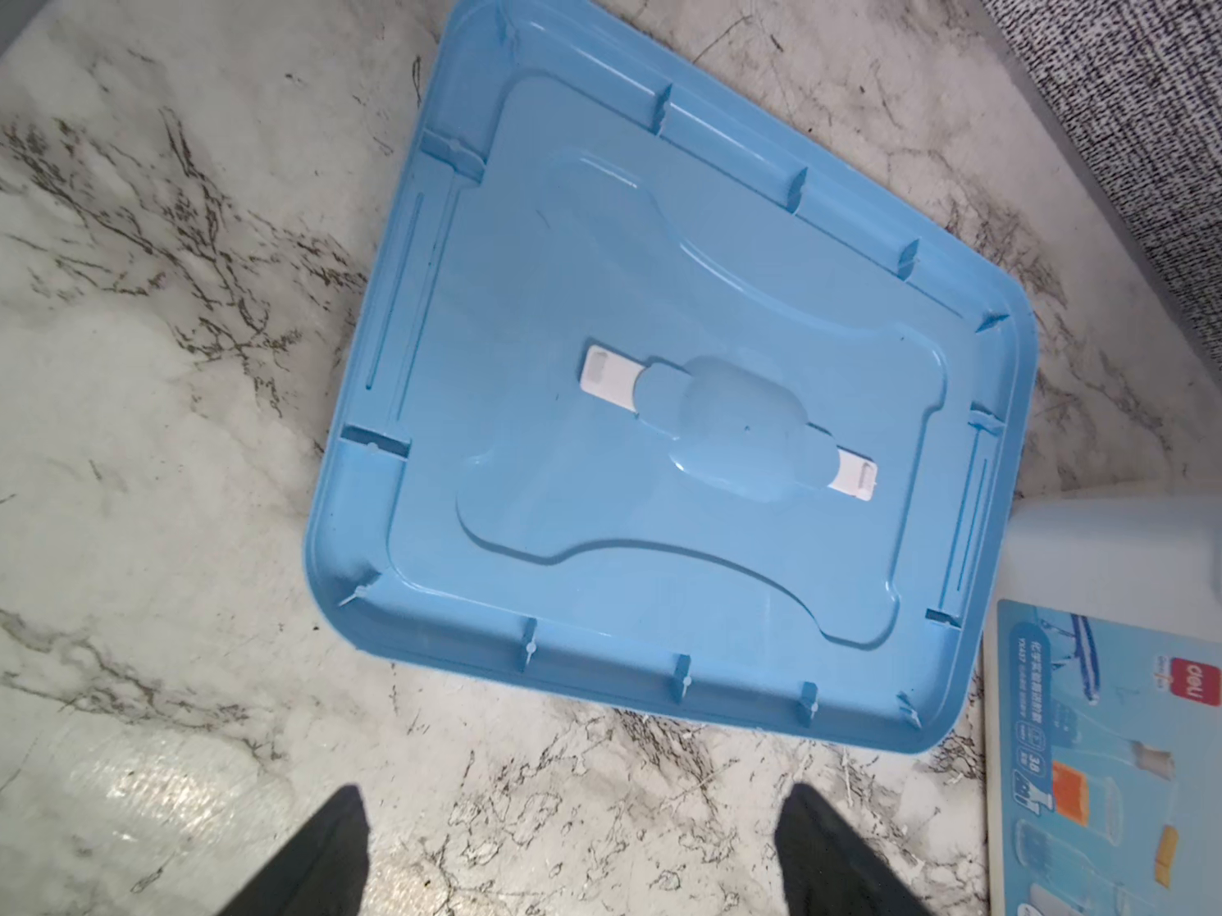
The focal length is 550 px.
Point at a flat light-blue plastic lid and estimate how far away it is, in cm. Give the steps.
Position in the image: (662, 444)
Opposite edges: (617, 704), (752, 105)
Size in pixels = √((752 − 617)² + (704 − 105)²) = 614 px
Actual size ≈ 25.1 cm
Distance = focal length × actual size / size in pixels = 550 × 25.1 / 614 = 22.5 cm
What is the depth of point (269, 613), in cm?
20.0
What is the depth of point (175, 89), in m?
0.184
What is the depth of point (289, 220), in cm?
19.7
